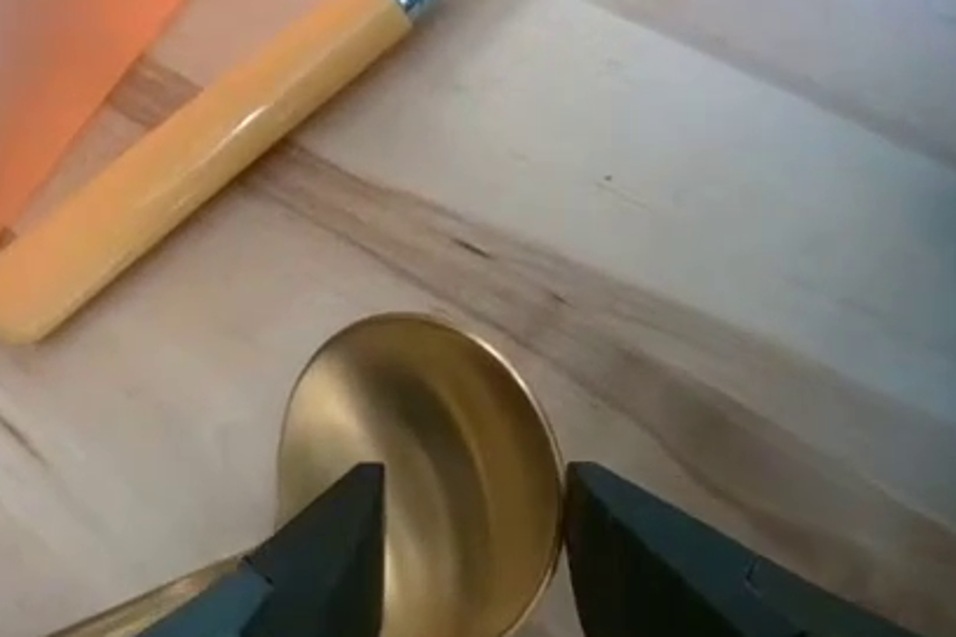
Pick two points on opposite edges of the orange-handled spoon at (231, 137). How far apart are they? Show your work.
True size: about 1.5 cm
Edges: (198, 97), (251, 162)
Size in pixels = sqrt((251 - 198)^2 + (162 - 97)^2) = 84 px
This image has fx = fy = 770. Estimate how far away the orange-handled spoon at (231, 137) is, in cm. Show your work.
Depth = focal length * true size / size in pixels = 770 * 1.5 / 84 = 13.8 cm
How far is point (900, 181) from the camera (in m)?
0.11
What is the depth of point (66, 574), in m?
0.14
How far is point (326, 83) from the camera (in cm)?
12.8
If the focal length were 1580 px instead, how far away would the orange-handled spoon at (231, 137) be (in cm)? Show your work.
Depth = focal length * true size / size in pixels = 1580 * 1.5 / 84 = 28.2 cm
